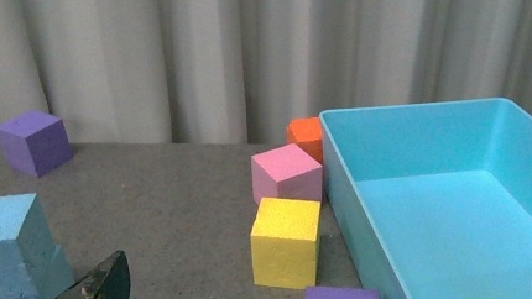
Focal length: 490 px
The real-world width of the yellow cube is close to 5.7 cm.
Of the yellow cube and the blue bin, the more remote from the camera is the blue bin.
distance from the yellow cube seen at [285, 234] to the blue bin seen at [449, 194] is roughly 25.2 cm
Judging from the image, the yellow cube is about 8.1 cm long.
